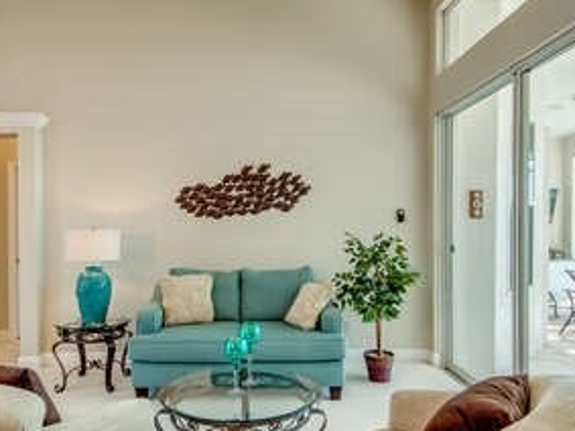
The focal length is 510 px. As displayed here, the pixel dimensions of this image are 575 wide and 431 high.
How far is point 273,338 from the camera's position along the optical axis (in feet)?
12.7

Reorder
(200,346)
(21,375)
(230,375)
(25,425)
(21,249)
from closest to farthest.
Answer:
1. (25,425)
2. (21,375)
3. (230,375)
4. (200,346)
5. (21,249)

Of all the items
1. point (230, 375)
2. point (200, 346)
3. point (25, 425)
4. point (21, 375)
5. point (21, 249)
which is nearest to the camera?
point (25, 425)

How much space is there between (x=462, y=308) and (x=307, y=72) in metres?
2.71

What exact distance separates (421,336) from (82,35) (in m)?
4.45

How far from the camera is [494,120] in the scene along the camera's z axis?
4.81m

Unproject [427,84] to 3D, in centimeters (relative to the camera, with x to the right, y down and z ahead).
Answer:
(137, -127, 518)

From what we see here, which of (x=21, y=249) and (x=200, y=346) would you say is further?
(x=21, y=249)

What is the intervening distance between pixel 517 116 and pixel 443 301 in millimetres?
1968

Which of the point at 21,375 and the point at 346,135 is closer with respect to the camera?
the point at 21,375

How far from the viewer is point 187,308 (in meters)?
4.34

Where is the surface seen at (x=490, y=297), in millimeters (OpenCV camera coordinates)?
(1839, 764, 4642)

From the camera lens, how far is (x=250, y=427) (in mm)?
2307

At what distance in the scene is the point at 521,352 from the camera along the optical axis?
11.3 feet

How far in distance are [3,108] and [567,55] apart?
4870 millimetres

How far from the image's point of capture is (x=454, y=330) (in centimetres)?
477

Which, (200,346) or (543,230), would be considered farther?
(543,230)

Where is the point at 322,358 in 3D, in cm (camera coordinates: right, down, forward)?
(26, 111, 383)

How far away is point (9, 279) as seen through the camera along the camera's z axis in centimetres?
603

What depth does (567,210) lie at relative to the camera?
24.1 feet

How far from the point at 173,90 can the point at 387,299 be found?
2.86m

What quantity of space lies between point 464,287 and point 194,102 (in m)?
3.14

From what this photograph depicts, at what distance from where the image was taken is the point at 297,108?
511 cm
